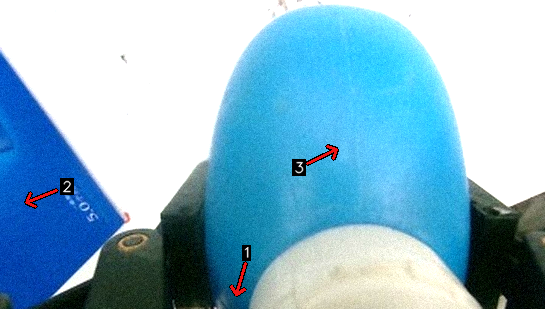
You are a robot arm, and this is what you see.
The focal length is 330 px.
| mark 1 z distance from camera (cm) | 7.2 |
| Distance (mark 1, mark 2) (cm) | 21.0 |
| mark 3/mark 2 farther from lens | mark 2 |
